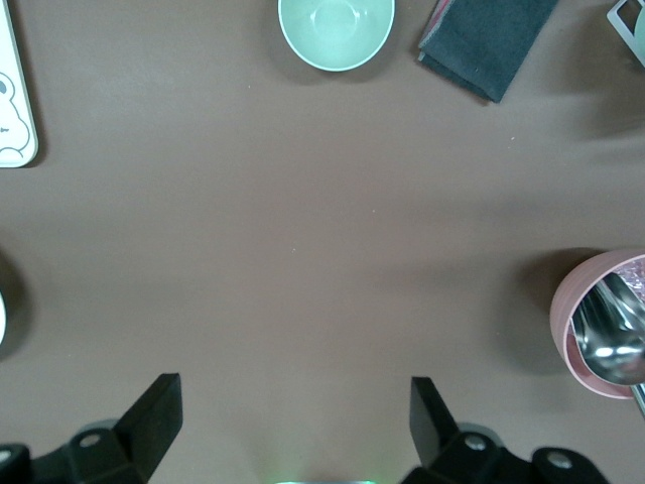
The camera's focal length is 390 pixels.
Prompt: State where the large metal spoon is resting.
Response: The metal spoon is resting in the pink cup.

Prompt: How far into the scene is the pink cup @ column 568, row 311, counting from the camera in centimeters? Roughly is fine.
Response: It's roughly 46 centimetres from the lens.

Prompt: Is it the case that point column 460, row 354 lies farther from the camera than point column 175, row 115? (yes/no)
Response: Yes.

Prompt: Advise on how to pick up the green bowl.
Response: Grip it gently by the rim and keep it level as you lift.

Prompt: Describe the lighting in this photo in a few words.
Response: Soft overhead light with gentle shadows

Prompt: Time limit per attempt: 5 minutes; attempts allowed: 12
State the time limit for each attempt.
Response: The time limit for each attempt is 5 minutes.

